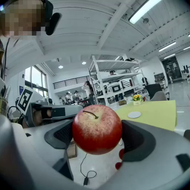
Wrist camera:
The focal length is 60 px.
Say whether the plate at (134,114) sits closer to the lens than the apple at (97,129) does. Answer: no
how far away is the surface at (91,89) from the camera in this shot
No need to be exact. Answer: around 2.7 metres
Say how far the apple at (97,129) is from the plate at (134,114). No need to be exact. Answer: around 0.7 metres
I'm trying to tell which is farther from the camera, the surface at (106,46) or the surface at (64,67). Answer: the surface at (64,67)
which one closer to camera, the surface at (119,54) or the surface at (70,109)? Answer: the surface at (70,109)
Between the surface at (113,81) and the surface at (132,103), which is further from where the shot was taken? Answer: the surface at (113,81)
